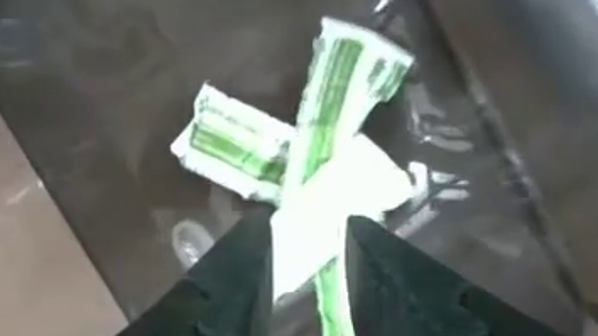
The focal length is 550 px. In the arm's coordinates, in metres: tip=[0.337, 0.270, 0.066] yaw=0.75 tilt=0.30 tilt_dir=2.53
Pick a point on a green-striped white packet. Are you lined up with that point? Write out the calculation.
Green-striped white packet: pixel (341, 102)
Spot straight below the gripper: (310, 208)
Offset right in the picture ≈ 0.008 m
Offset up in the picture ≈ 0.027 m
Picture right, in the arm's axes = (cos(yaw), sin(yaw)) = (cos(0.75), sin(0.75)) = (0.732, 0.682)
Picture up, in the arm's axes = (-sin(yaw), cos(yaw)) = (-0.682, 0.732)
Move = offset right × picture right + offset up × picture up = 0.008 × (0.732, 0.682) + 0.027 × (-0.682, 0.732) = (-0.013, 0.025) m
Target = tip + move = (0.337, 0.270) + (-0.013, 0.025) = (0.324, 0.295) m
Length of the move = √((-0.013)² + 0.025²) = 0.028 m
Lined up (within 0.02 m)? 0.028 ≥ 0.02, so no
